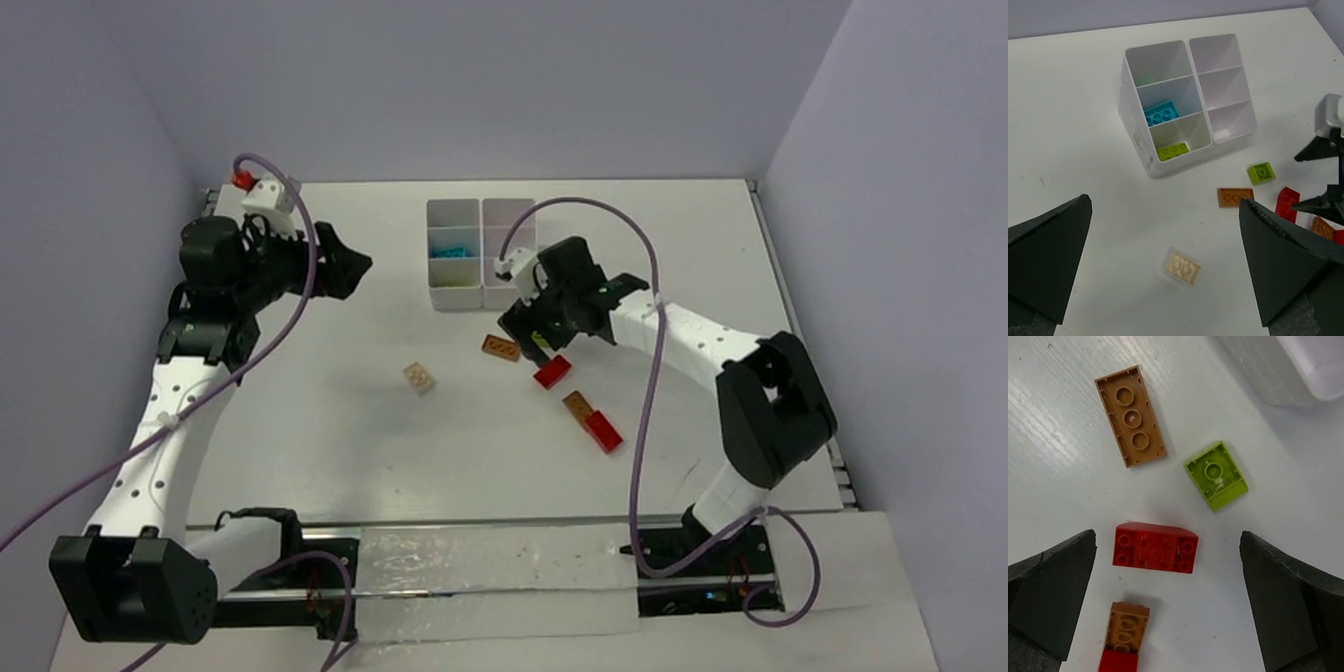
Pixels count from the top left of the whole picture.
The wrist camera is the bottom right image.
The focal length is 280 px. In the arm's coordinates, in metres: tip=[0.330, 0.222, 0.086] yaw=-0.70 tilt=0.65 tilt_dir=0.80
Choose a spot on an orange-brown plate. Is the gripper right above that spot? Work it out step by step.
Orange-brown plate: pixel (1131, 416)
Spot straight below the gripper: (1166, 504)
Error right in the image ≈ -0.024 m
Error up in the image ≈ 0.067 m
Image right, in the arm's axes = (cos(yaw), sin(yaw)) = (cos(-0.70), sin(-0.70)) = (0.765, -0.644)
Image up, in the arm's axes = (-sin(yaw), cos(yaw)) = (0.644, 0.765)
Move = error right · image right + error up · image up = -0.024 · (0.765, -0.644) + 0.067 · (0.644, 0.765) = (0.025, 0.067) m
Target = tip + move = (0.330, 0.222) + (0.025, 0.067) = (0.355, 0.289) m
Length of the move = √(0.025² + 0.067²) = 0.072 m
Lined up (within 0.02 m)? 0.072 ≥ 0.02, so no
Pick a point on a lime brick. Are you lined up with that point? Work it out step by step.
Lime brick: pixel (1216, 475)
Spot straight below the gripper: (1166, 504)
Error right in the image ≈ 0.037 m
Error up in the image ≈ 0.026 m
Image right, in the arm's axes = (cos(yaw), sin(yaw)) = (cos(-0.70), sin(-0.70)) = (0.765, -0.644)
Image up, in the arm's axes = (-sin(yaw), cos(yaw)) = (0.644, 0.765)
Move = error right · image right + error up · image up = 0.037 · (0.765, -0.644) + 0.026 · (0.644, 0.765) = (0.045, -0.004) m
Target = tip + move = (0.330, 0.222) + (0.045, -0.004) = (0.375, 0.218) m
Length of the move = √(0.045² + (-0.004)²) = 0.045 m
Lined up (within 0.02 m)? 0.045 ≥ 0.02, so no
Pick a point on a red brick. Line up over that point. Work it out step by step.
Red brick: pixel (1155, 547)
Spot straight below the gripper: (1166, 504)
Error right in the image ≈ -0.008 m
Error up in the image ≈ -0.029 m
Image right, in the arm's axes = (cos(yaw), sin(yaw)) = (cos(-0.70), sin(-0.70)) = (0.765, -0.644)
Image up, in the arm's axes = (-sin(yaw), cos(yaw)) = (0.644, 0.765)
Move = error right · image right + error up · image up = -0.008 · (0.765, -0.644) + (-0.029) · (0.644, 0.765) = (-0.025, -0.017) m
Target = tip + move = (0.330, 0.222) + (-0.025, -0.017) = (0.305, 0.205) m
Length of the move = √((-0.025)² + (-0.017)²) = 0.030 m
Lined up already (within 0.02 m)? 0.030 ≥ 0.02, so no
